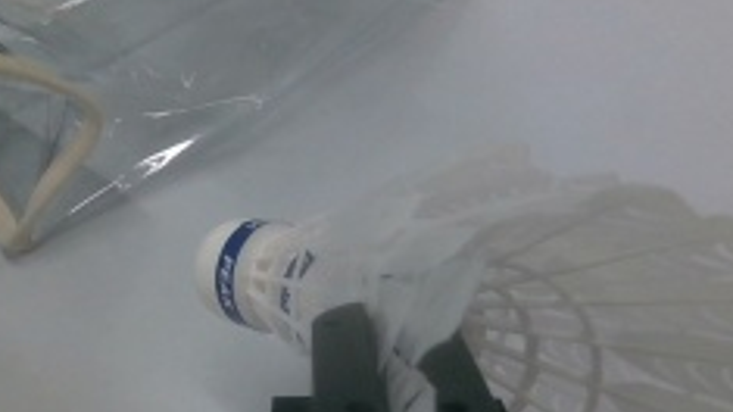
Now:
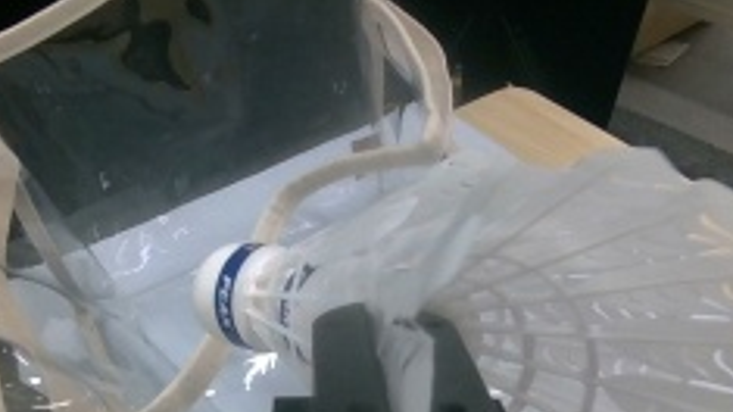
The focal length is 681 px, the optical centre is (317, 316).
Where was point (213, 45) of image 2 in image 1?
out of view
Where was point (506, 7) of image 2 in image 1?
out of view
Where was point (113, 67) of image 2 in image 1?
out of view
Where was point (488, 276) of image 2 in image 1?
moved
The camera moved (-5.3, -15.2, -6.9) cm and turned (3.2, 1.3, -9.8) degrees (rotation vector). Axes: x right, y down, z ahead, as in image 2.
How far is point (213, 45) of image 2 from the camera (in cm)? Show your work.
Same point in image 1: out of view, so can't triangulate
Depth ≈ 38.6 cm
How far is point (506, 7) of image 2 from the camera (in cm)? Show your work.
Same point in image 1: out of view, so can't triangulate
Depth ≈ 137.1 cm
